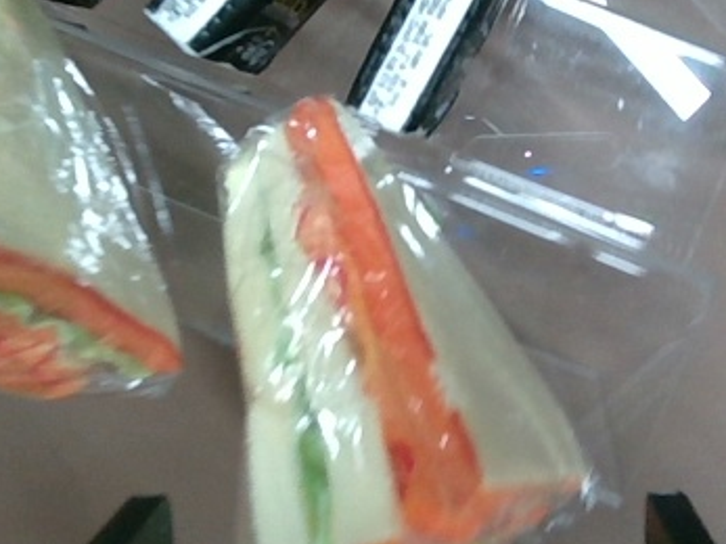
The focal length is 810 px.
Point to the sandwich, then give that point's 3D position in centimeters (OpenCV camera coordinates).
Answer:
(386, 383), at (0.5, 2.4, 17.8)

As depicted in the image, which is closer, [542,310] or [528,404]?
[528,404]

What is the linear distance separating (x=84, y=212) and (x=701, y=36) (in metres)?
0.29

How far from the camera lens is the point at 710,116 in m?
0.37

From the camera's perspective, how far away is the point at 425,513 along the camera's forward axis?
6.35 inches

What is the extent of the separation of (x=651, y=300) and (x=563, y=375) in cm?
5.8

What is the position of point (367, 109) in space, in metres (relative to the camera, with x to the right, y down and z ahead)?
(0.002, -0.053, 0.262)

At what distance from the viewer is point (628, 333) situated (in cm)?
39.1

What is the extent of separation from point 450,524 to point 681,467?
276 mm

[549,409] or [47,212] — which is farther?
[549,409]

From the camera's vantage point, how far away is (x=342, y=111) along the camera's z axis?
247 millimetres

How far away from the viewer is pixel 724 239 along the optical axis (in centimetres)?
37.6

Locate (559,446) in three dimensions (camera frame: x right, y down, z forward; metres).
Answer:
(0.055, 0.049, 0.224)

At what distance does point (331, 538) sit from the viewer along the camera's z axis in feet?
0.53

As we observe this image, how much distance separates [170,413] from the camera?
1.473ft

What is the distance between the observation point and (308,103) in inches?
9.73

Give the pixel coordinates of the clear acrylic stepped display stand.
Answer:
[626, 160]

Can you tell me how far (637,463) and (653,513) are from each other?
0.29 meters

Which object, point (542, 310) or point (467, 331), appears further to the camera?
point (542, 310)
